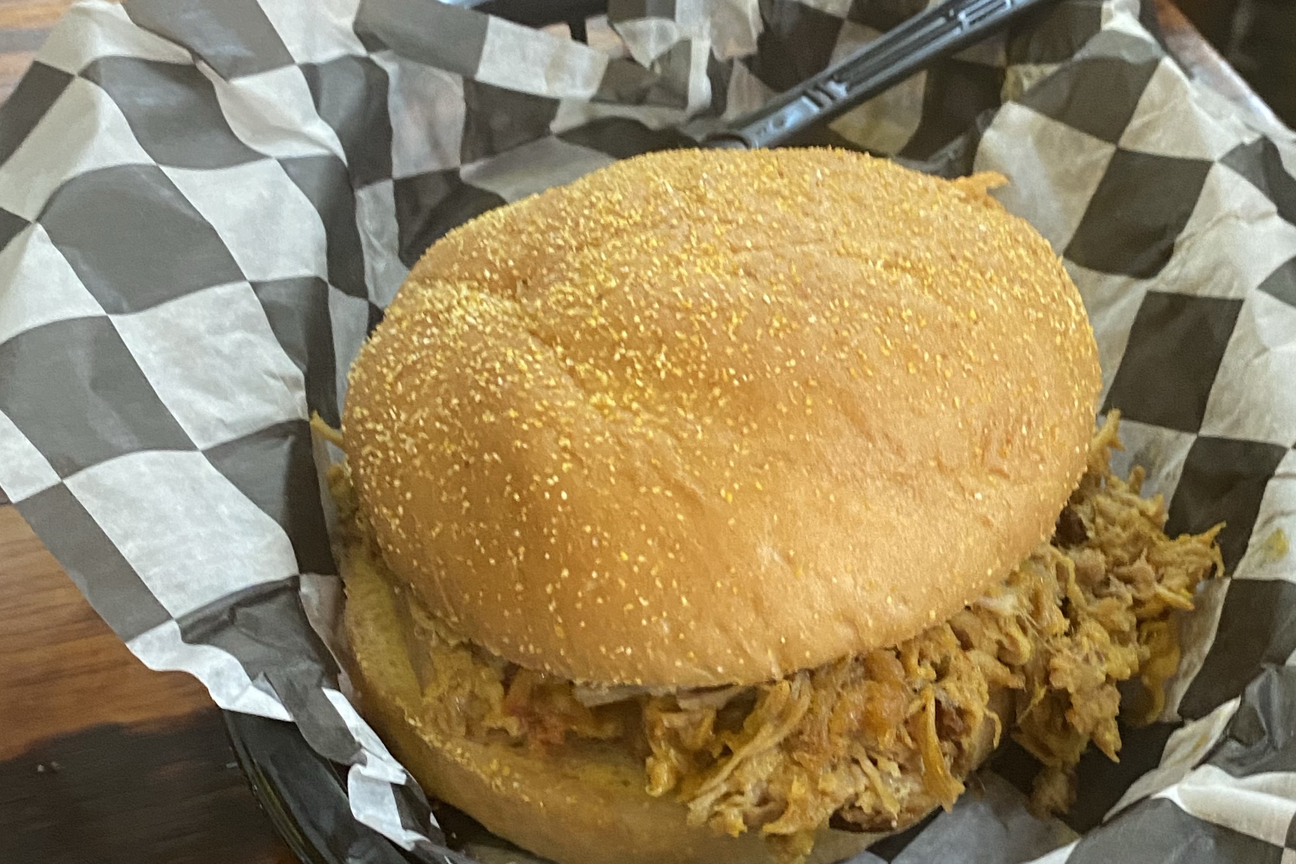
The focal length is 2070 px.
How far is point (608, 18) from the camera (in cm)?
40.8
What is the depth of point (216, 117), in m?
0.356
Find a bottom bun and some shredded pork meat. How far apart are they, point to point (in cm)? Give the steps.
Bottom bun: pixel (542, 786), depth ≈ 31.1 cm
Shredded pork meat: pixel (880, 701), depth ≈ 31.6 cm
Gap in the image plane ≈ 5.2 cm
Depth gap = 31.6 − 31.1 = 0.5 cm
Total distance = √(gap in the image plane² + depth gap²) = √(5.2² + 0.5²) = 5.2 cm
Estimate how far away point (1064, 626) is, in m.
0.334
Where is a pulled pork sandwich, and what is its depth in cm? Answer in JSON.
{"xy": [747, 517], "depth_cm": 30.3}
